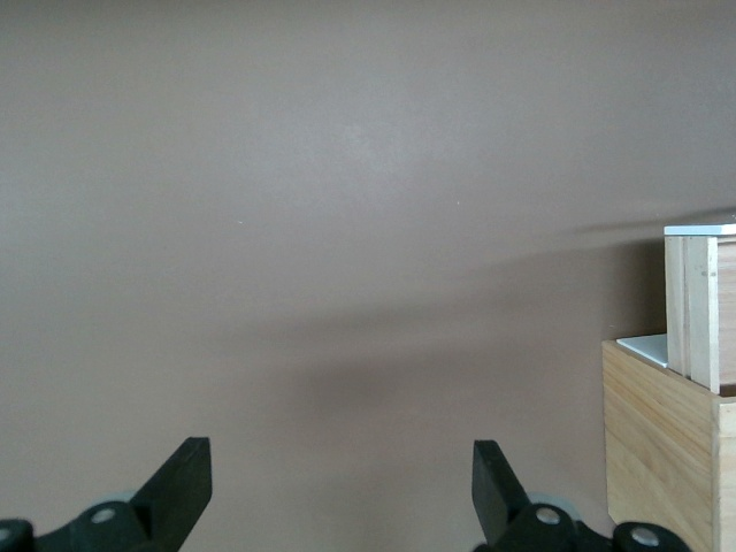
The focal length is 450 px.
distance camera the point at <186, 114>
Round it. 54 centimeters
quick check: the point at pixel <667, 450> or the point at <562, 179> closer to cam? the point at pixel <667, 450>
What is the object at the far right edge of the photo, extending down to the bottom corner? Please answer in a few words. Stacked wooden box-like structures
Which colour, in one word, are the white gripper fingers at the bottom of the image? Black
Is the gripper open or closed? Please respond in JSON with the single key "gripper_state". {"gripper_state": "open"}
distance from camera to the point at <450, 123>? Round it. 55 centimeters
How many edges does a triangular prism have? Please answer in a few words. Nine edges
